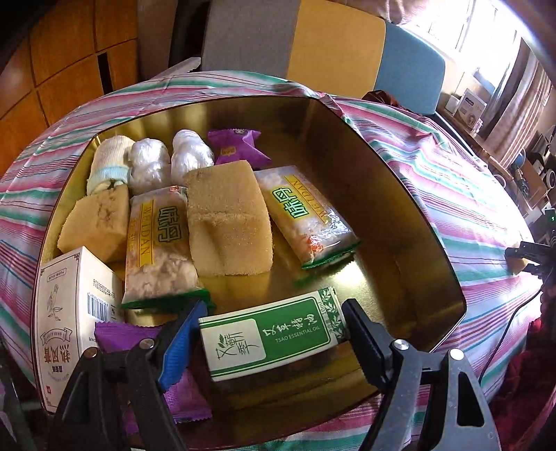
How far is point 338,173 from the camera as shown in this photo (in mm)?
215

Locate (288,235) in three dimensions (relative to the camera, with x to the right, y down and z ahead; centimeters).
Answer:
(1.1, -0.5, 14.6)

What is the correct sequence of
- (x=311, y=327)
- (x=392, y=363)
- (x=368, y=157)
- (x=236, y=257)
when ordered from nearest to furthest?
(x=392, y=363)
(x=311, y=327)
(x=236, y=257)
(x=368, y=157)

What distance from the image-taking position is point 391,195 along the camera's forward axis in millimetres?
156

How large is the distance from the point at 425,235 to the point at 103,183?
27.3cm

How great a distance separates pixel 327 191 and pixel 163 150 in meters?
0.167

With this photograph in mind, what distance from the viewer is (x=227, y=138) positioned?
18.3 cm

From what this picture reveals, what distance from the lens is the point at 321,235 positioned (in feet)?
0.467

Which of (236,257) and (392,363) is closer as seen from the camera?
(392,363)

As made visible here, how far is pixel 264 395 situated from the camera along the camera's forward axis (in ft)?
0.353

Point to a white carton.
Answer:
(70, 312)

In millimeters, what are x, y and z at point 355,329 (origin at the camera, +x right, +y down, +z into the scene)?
(38, 40, 87)

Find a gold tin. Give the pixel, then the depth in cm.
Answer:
[400, 194], 14.6 cm

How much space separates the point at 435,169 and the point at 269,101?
314 millimetres

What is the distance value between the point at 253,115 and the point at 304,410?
286mm

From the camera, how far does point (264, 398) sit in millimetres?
106

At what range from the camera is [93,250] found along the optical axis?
0.113 metres

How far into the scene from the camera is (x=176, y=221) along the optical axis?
135 millimetres
